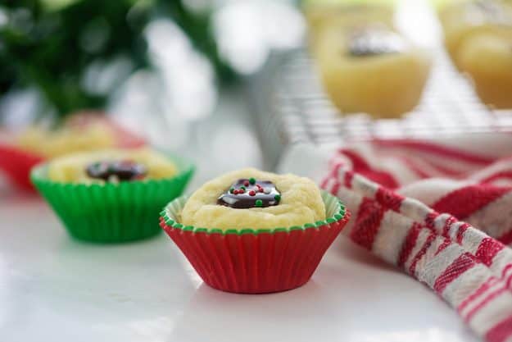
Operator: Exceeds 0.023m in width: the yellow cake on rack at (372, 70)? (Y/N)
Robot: Y
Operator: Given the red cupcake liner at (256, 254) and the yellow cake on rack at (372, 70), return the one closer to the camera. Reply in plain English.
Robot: The red cupcake liner is in front.
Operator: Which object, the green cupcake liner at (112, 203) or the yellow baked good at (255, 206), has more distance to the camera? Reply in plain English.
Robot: The green cupcake liner lies farther out.
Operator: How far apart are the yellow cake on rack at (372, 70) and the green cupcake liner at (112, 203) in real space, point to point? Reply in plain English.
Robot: Best guess: 0.102m.
